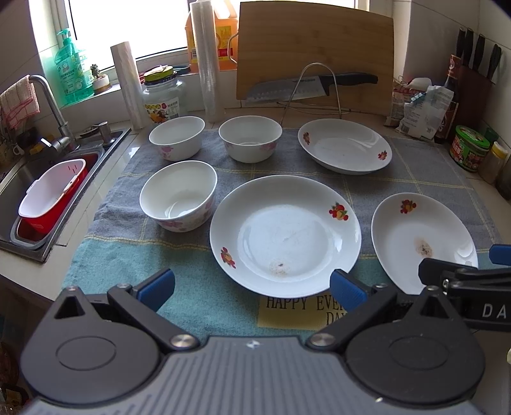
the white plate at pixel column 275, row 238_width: 17.8 centimeters
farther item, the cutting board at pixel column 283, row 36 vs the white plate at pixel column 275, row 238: the cutting board
